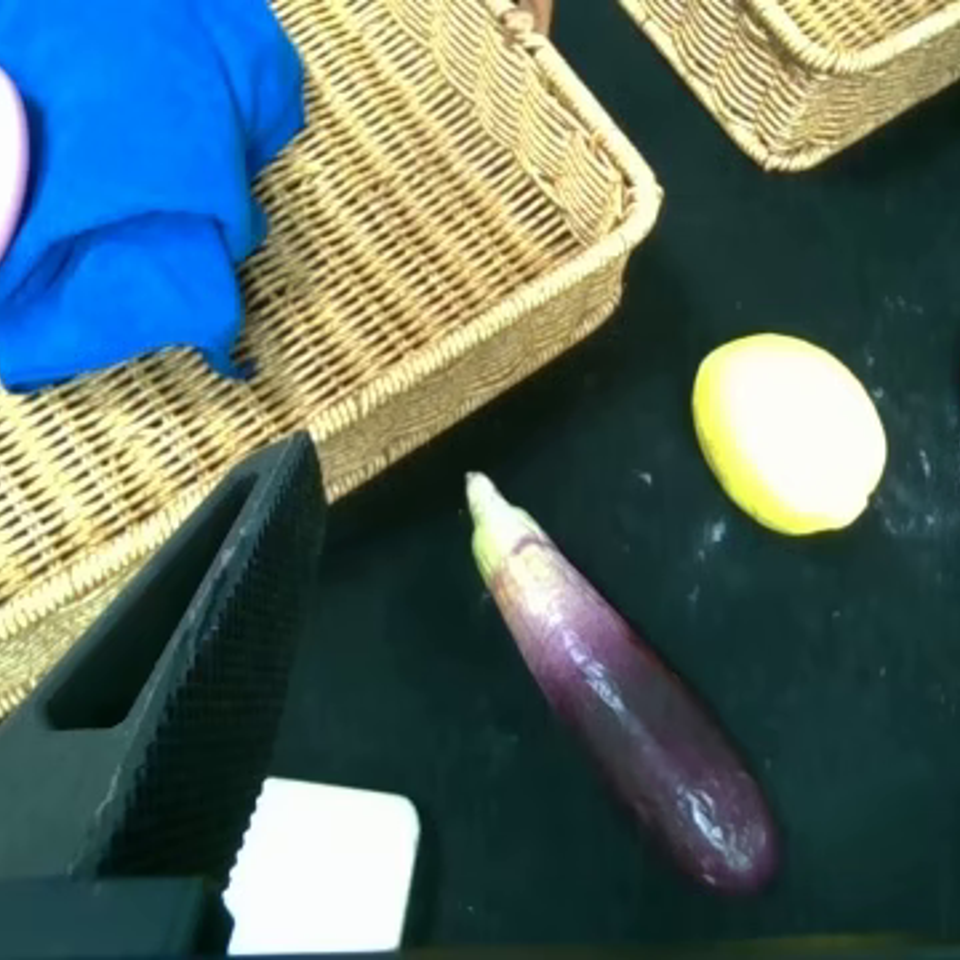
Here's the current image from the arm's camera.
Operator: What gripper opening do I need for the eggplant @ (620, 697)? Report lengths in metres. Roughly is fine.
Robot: about 0.04 metres
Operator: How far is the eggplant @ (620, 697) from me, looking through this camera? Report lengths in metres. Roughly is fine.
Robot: about 0.29 metres
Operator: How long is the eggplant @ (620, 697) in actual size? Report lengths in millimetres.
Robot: about 167 millimetres
